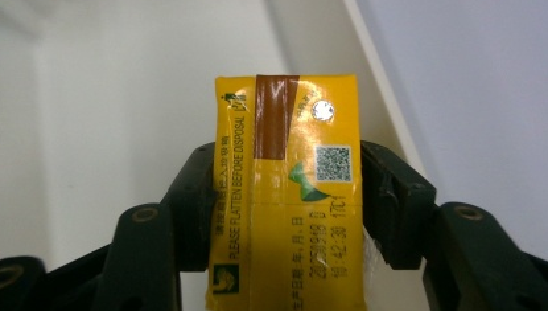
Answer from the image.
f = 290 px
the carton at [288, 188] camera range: 0.07 meters
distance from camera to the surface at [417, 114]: 0.19 meters
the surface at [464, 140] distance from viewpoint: 0.19 meters
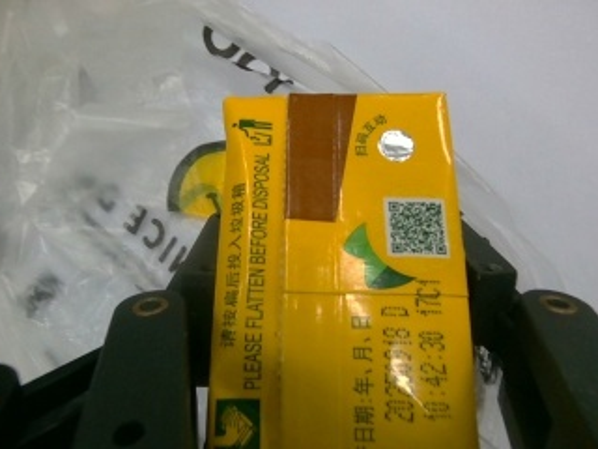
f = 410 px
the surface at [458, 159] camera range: 0.22 meters
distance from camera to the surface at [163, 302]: 0.07 meters
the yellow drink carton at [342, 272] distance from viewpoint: 0.07 meters
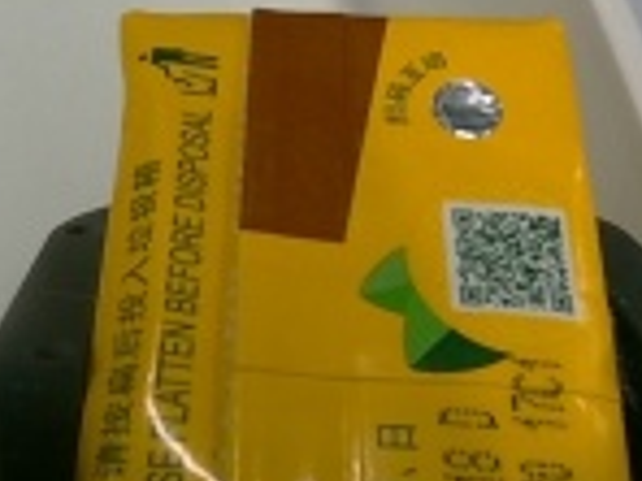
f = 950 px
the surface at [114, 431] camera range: 0.07 meters
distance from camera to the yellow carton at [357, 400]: 0.07 meters
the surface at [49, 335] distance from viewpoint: 0.08 meters
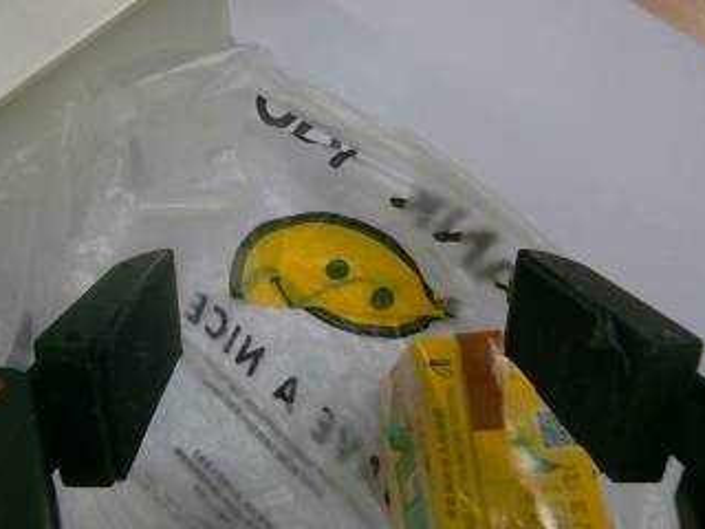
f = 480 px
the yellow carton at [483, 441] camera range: 0.12 meters
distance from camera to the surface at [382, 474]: 0.21 meters
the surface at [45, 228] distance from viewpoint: 0.21 meters
